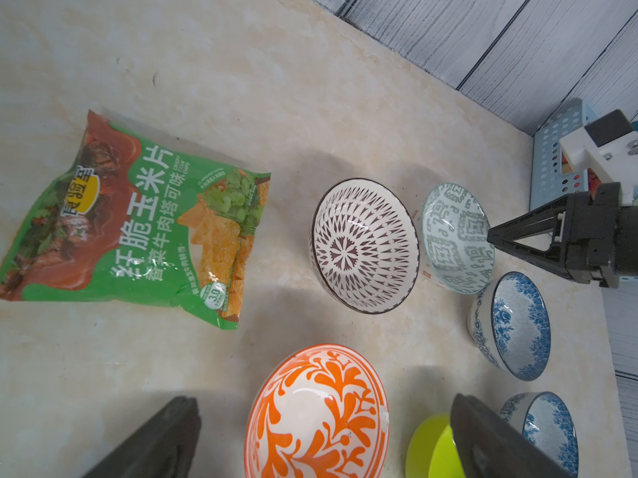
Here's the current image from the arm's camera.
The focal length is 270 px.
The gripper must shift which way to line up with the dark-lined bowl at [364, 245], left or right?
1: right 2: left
1
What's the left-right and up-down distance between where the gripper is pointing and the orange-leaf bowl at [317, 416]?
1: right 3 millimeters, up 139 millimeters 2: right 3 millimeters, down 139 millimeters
2
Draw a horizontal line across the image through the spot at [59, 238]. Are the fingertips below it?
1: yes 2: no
1
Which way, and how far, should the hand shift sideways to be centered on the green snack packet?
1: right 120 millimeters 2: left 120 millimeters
2
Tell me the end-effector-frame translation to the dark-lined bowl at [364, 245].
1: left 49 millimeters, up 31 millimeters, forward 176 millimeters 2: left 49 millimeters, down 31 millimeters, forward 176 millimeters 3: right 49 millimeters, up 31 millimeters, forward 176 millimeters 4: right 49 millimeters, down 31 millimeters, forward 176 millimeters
4
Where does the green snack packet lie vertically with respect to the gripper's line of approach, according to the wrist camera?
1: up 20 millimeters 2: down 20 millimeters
1
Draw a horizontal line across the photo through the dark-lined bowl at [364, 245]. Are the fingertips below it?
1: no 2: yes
2
